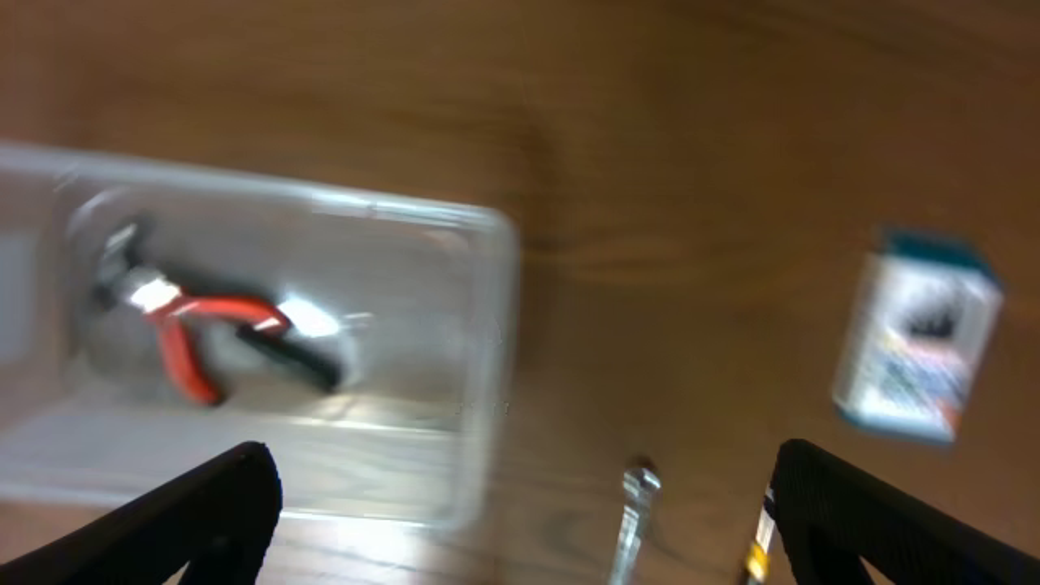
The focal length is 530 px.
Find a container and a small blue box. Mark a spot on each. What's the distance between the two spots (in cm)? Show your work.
Container: pixel (486, 374), depth ≈ 39.0 cm
Small blue box: pixel (914, 340), depth ≈ 37.9 cm
Difference in the image plane ≈ 31.2 cm
Depth difference = 39.0 − 37.9 = 1.1 cm
Straight-line distance = √(difference in the image plane² + depth difference²) = √(31.2² + 1.1²) = 31.2 cm
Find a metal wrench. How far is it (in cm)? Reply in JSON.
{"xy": [631, 520], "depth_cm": 41.1}
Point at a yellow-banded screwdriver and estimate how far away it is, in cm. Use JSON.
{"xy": [756, 551], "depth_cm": 42.0}
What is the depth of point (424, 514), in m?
0.40
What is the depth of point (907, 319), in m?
0.38
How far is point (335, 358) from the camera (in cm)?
38.3
